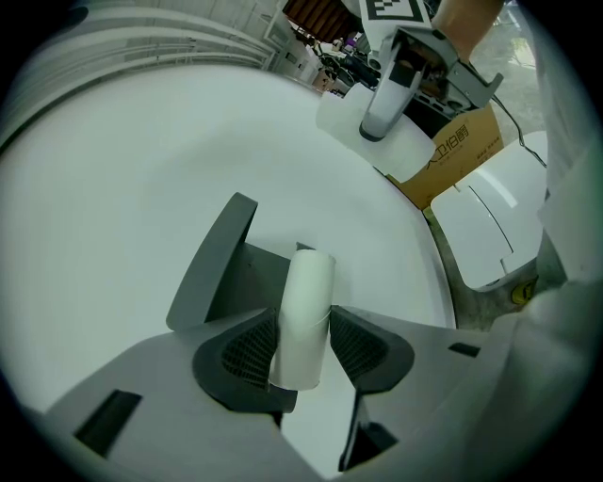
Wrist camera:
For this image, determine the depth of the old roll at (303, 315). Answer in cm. around 9.0 cm
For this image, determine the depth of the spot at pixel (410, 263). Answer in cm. around 41.1 cm
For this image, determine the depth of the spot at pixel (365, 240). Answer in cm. around 32.8 cm
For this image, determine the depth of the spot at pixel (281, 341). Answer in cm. around 8.7 cm
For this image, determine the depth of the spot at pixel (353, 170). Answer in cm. around 53.0 cm
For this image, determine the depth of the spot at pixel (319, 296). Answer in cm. around 9.6 cm
